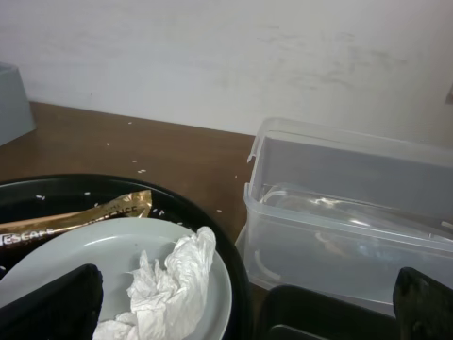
gap fingertips the plate at (108, 244): 24.7 centimetres
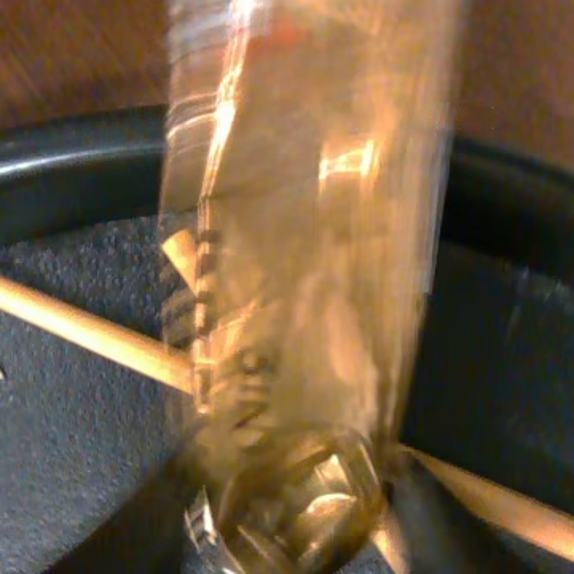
gap fingertips the wooden chopstick at (549, 528): 5.7 centimetres
